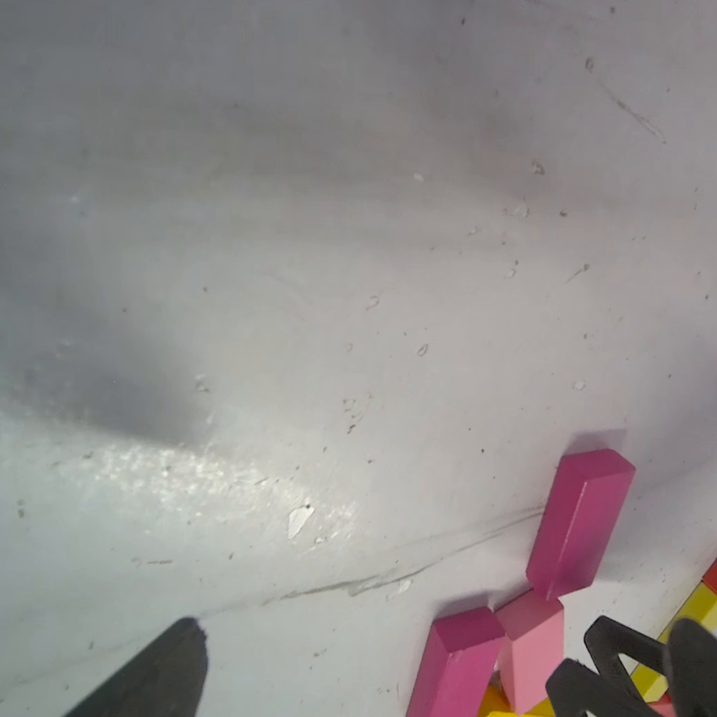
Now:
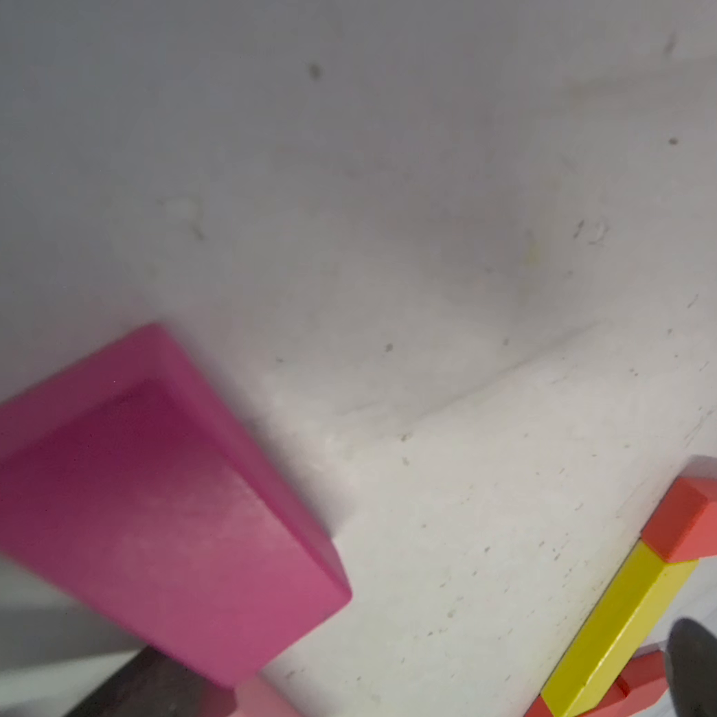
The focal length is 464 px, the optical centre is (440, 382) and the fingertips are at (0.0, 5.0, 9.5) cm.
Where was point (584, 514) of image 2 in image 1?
[683, 555]
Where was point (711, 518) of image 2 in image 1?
out of view
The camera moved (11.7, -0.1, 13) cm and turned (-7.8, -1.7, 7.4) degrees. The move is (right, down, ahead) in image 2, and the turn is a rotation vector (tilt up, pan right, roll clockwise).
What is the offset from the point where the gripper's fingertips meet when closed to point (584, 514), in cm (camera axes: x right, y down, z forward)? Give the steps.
Same point in image 1: (683, 555)
Lens distortion: small
Corrected for the turn = (683, 555) rotated by (7.8, 1.7, -7.4) degrees = (708, 456)
Shift in x = 708 - 584 = 124 px
Pixels from centre = 708 - 440 = 268 px
Depth = (focal length · move right - pixels from centre · move ahead) / shift = (464 · 11.7 - 268 · 13) / 124 = (5428.8 - 3484) / 124 = 1944.8 / 124 = 15.7 cm
Right of the camera ≈ 4.9 cm
Down from the camera ≈ 4.2 cm
Offset = (right, down, depth) - fingertips = (4.9, 4.2, 15.7) - (0.0, 5.0, 9.5) = (4.9, -0.8, 6.2) cm
Would the fingertips close on that exact spot? no
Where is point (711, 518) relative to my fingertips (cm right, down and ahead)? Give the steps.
Same point in image 1: out of view, so can't triangulate
Estimated depth ≈ 17.9 cm
Right of the camera ≈ 10.5 cm
Down from the camera ≈ 4.9 cm
Offset = (right, down, depth) - fingertips = (10.5, 4.9, 17.9) - (0.0, 5.0, 9.5) = (10.5, -0.1, 8.4) cm
Would the fingertips close on that exact spot? no
